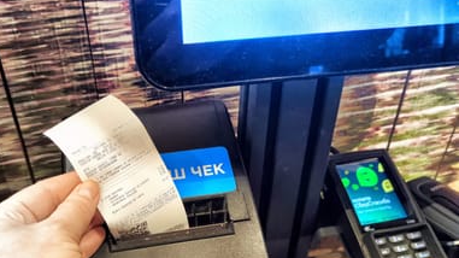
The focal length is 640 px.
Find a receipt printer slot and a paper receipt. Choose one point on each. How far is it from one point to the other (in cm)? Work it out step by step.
Receipt printer slot: at (198, 223), depth ≈ 49.4 cm
Paper receipt: at (122, 169), depth ≈ 46.0 cm
Offset in the image plane ≈ 6.9 cm
Depth offset = 49.4 − 46.0 = 3.4 cm
Distance = √(offset in the image plane² + depth offset²) = √(6.9² + 3.4²) = 7.7 cm
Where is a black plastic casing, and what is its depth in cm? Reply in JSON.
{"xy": [178, 256], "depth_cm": 46.5}
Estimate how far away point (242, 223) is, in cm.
47.9
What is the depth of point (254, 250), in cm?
46.6
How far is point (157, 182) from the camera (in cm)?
46.7
